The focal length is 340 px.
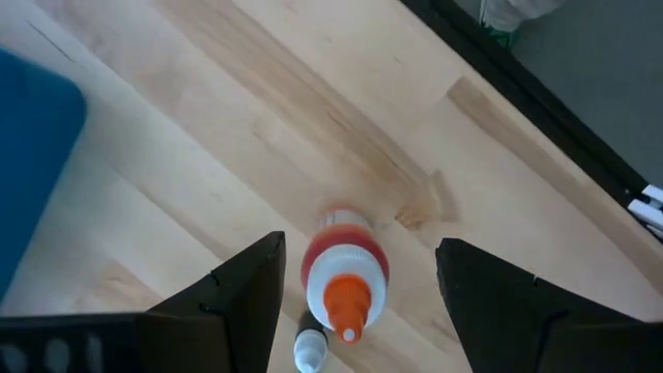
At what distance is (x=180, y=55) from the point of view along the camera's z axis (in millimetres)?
197

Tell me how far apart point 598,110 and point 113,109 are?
937 mm

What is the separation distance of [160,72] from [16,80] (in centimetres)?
8.6

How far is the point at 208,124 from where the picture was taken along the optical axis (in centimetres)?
20.0

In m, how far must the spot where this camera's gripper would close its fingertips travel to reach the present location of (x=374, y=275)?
0.009

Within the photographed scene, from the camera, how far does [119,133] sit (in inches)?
7.90

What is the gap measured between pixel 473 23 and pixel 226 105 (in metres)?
0.154

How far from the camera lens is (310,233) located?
20.6 centimetres

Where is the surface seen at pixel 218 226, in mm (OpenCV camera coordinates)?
(-71, 22, 205)

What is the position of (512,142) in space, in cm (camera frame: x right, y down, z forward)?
(10.8, -2.9, 20.2)

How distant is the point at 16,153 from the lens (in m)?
0.201

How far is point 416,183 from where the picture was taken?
204mm

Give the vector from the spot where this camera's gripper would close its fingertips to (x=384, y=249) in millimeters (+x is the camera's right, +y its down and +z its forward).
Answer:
(21, 17, 98)

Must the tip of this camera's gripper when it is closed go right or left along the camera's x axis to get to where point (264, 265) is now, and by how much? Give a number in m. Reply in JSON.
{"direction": "left", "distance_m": 0.027}

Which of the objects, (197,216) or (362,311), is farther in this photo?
(197,216)

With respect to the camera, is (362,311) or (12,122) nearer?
(362,311)

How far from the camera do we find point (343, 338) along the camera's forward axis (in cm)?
9.2

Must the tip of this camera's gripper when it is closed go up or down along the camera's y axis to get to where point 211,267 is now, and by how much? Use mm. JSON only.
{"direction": "down", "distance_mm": 29}

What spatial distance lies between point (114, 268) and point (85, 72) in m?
0.121

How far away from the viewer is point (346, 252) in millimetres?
113

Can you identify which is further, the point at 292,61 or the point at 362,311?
the point at 292,61

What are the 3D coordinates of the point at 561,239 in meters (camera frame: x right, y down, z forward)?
(0.142, 0.031, 0.207)

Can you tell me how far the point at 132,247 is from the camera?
8.13 inches

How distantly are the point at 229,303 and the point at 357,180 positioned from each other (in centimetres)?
14.9

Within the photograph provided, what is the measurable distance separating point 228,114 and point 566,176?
20.9cm
